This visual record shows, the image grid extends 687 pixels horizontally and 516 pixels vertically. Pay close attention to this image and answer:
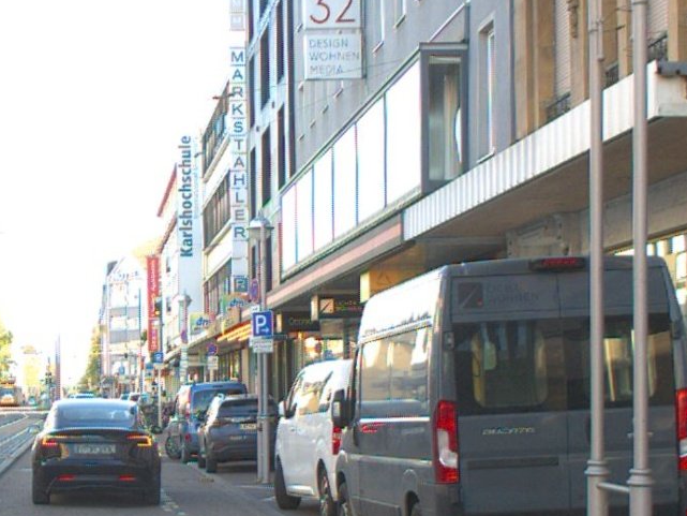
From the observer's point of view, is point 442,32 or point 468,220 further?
point 442,32

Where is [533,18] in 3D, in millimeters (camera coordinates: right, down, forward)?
(2719, -3294, 26130)

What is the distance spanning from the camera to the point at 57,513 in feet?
71.8

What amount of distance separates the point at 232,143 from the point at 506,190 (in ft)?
153

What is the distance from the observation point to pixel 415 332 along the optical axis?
14.3 m

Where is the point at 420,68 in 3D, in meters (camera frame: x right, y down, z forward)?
(1.26, -3.00, 29.59)

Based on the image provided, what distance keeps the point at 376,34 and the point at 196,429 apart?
31.0ft

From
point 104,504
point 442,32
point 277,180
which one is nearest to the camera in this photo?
point 104,504

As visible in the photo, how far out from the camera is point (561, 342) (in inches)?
528

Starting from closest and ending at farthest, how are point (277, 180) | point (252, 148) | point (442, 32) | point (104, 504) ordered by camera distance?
point (104, 504) < point (442, 32) < point (277, 180) < point (252, 148)

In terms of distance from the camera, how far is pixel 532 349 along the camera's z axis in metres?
16.5

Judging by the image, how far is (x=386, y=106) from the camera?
33240mm

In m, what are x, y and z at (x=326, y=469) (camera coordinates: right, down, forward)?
(-0.20, 2.40, 20.72)

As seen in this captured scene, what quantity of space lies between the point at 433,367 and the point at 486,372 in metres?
2.95

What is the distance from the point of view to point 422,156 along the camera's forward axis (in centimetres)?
2952

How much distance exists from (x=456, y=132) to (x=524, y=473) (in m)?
18.6

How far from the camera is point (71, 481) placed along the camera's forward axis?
23.2 meters

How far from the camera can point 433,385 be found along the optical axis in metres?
13.4

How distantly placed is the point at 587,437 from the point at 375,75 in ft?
85.3

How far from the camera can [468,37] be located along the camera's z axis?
2969 centimetres

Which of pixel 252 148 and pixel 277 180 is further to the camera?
pixel 252 148

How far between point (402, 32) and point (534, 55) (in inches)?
400
